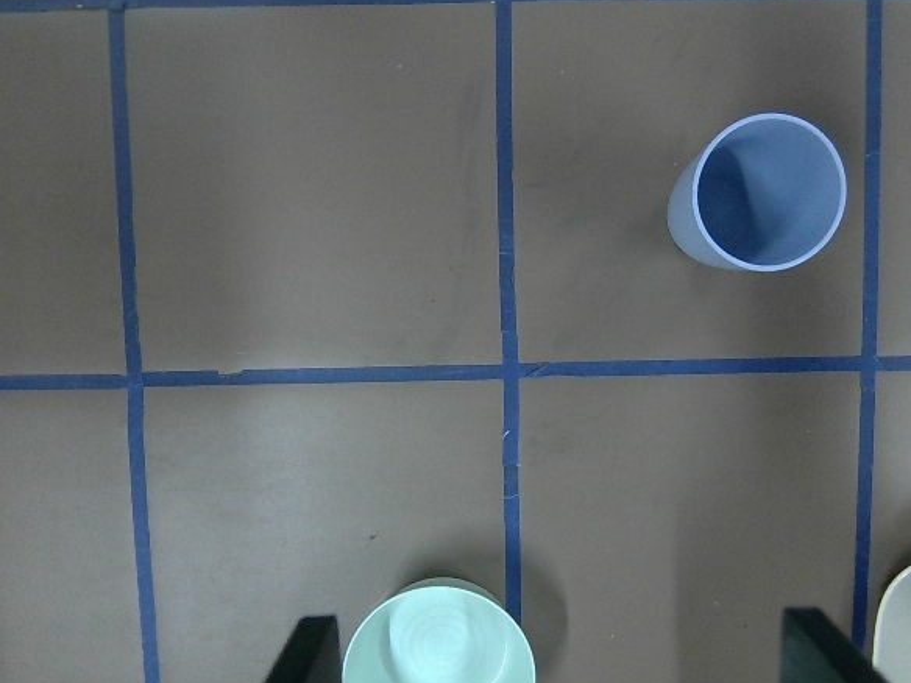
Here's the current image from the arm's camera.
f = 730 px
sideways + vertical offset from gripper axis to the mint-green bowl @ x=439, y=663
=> Left by 55 mm and down by 177 mm
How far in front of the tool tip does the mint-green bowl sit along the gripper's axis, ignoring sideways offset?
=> 308 mm
